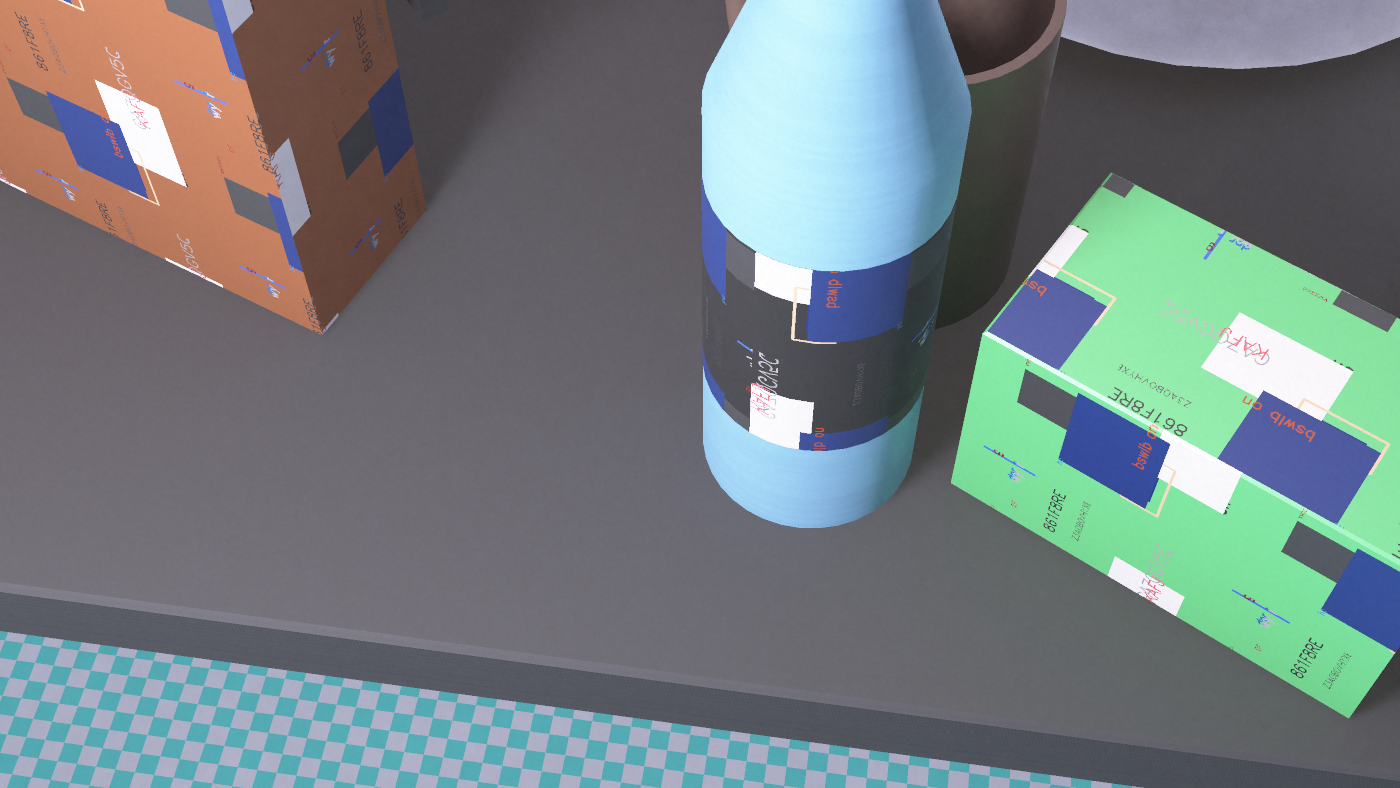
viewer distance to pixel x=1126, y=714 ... 47.0 cm.
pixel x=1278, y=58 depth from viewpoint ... 58.1 cm.
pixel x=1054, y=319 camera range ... 45.2 cm.
